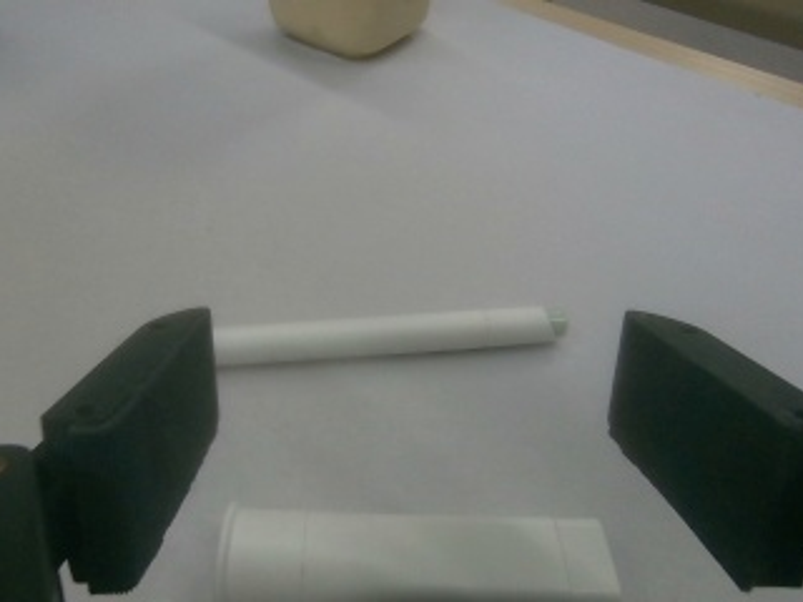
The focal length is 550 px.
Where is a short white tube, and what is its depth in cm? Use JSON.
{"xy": [417, 558], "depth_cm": 11.9}
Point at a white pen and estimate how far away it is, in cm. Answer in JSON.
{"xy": [387, 334], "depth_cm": 18.5}
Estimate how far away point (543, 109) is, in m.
0.302
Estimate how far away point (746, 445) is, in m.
0.069
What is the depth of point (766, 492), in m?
0.067
